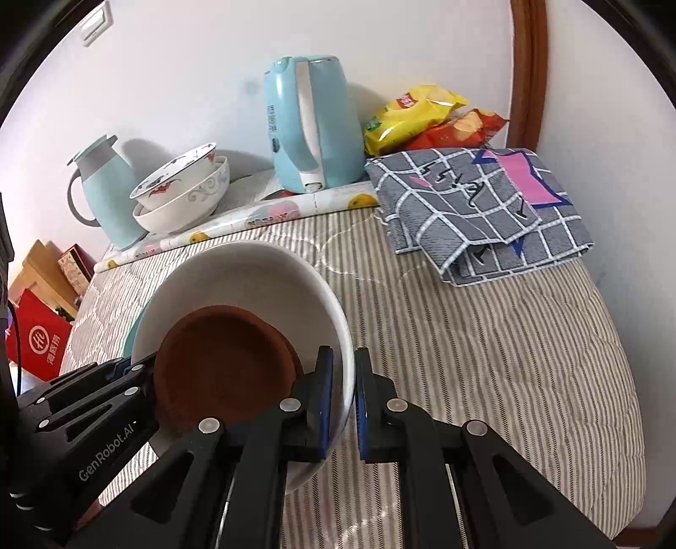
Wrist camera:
As for point 161,417 and point 176,165, the farther away is point 176,165.
The vector from point 205,330 to point 161,417 has a length of two inches.
From where the picture was taken, point 205,330 is about five inches away.
The distance from the camera to point 168,342 is four inches.
Point 265,312 sits five inches from the camera.
The distance of point 168,342 from point 414,142 is about sixteen inches.
Looking through the camera, point 414,142 is about fourteen inches away.
The distance from point 453,464 to point 176,165 is twenty-three inches.
